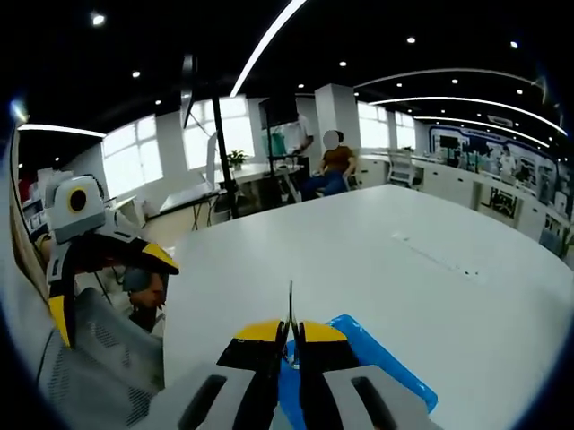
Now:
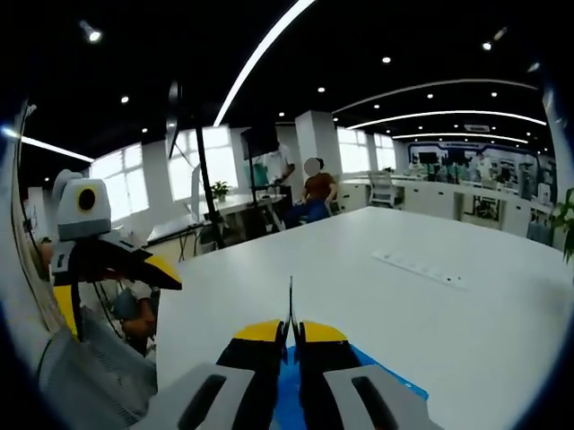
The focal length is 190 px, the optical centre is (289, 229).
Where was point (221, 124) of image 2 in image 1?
[238, 94]
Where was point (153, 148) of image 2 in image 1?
[168, 119]
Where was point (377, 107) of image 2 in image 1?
[399, 85]
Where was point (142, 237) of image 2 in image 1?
[155, 207]
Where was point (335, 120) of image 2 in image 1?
[356, 95]
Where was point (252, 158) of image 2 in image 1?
[270, 127]
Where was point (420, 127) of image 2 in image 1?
[442, 111]
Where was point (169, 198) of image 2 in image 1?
[184, 167]
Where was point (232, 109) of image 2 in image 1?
[249, 81]
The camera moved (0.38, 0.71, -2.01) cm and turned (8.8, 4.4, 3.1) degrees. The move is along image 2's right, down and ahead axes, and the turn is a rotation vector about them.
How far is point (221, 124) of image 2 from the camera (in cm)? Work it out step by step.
In image 1: (238, 94)
Lens distortion: too large to triangulate
Depth ~ 377.0 cm
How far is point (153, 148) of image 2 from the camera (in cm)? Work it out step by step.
In image 1: (168, 119)
Lens distortion: too large to triangulate
Depth ~ 312.0 cm
